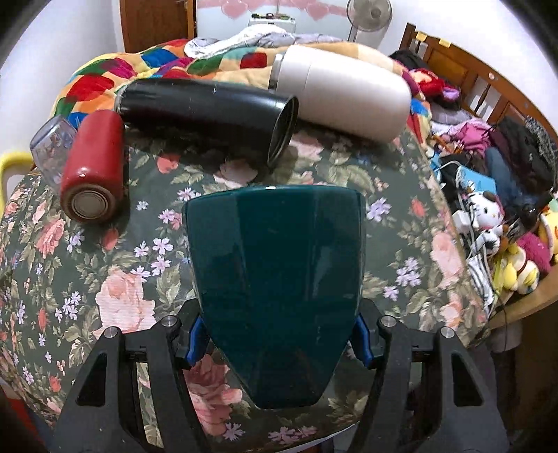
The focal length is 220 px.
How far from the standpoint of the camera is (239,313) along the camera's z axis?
0.067 m

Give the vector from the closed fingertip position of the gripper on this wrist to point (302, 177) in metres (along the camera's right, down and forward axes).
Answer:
(0.020, -0.074, 0.044)

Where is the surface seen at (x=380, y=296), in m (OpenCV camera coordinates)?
(0.070, 0.049, 0.130)

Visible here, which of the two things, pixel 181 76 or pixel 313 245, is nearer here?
pixel 313 245

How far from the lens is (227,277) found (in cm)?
6.6

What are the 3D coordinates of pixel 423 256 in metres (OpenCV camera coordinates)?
(0.120, 0.027, 0.148)

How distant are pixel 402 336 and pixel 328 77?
194mm

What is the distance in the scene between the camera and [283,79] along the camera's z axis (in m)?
0.160

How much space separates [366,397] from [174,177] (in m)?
0.220

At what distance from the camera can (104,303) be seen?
107 mm

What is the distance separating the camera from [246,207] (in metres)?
0.061

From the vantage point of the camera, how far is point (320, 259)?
0.210 feet

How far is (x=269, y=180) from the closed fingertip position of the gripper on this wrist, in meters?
0.081

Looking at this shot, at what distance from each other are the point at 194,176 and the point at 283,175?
0.074m

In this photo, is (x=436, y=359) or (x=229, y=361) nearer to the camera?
(x=436, y=359)

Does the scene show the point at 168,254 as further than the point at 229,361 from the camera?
Yes

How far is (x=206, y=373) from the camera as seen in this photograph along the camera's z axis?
3.87 inches

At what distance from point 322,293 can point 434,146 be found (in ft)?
2.834

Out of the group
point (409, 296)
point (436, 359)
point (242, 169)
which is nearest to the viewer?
point (436, 359)

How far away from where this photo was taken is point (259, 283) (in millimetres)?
64

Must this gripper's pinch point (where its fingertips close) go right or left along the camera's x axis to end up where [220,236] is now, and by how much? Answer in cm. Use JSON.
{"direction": "left", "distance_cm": 1.8}

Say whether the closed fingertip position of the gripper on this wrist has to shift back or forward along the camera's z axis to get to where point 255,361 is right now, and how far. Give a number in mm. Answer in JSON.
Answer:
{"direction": "back", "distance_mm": 60}

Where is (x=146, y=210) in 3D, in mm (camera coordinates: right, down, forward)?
(-105, -11, 147)

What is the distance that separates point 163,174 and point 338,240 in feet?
0.539

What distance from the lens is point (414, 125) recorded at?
1.401ft

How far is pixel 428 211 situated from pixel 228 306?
0.197 metres

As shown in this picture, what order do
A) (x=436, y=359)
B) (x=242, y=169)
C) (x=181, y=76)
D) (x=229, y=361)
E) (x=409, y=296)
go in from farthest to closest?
1. (x=181, y=76)
2. (x=242, y=169)
3. (x=409, y=296)
4. (x=229, y=361)
5. (x=436, y=359)
